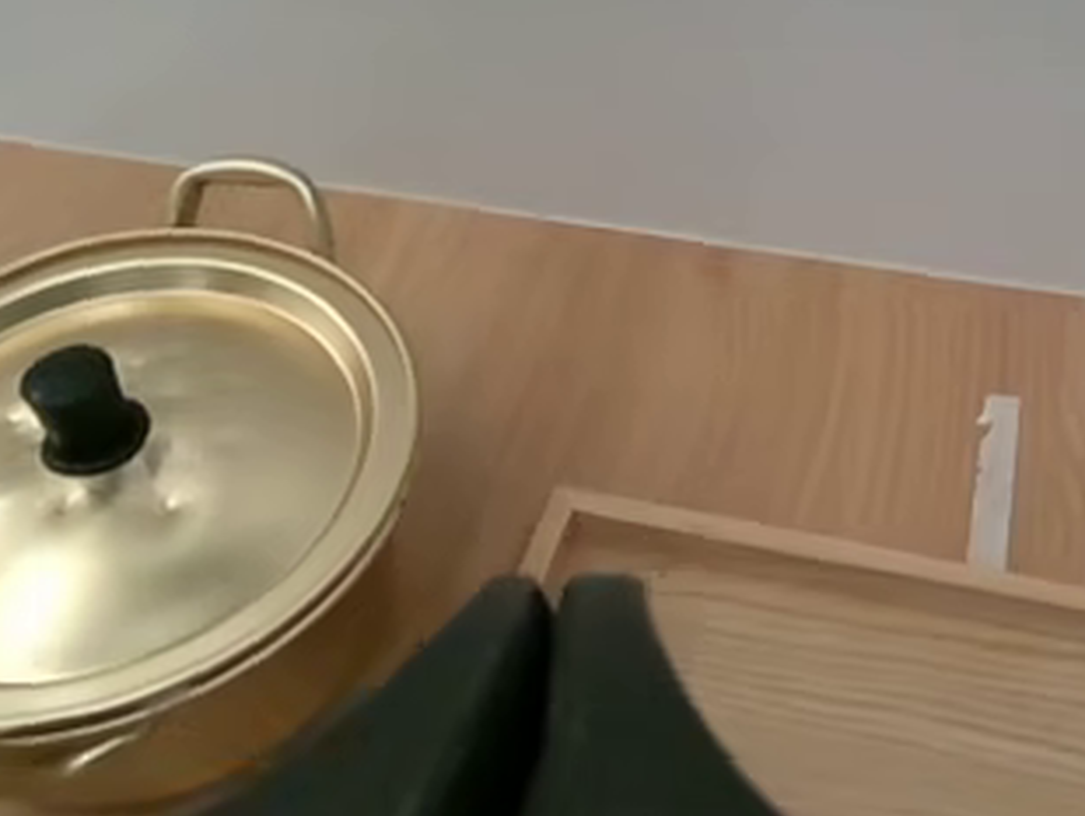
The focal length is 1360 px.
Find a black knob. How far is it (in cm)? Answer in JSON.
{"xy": [92, 422], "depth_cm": 34.2}
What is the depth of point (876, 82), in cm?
46.9
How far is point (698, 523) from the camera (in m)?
0.399
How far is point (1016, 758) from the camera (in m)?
0.358
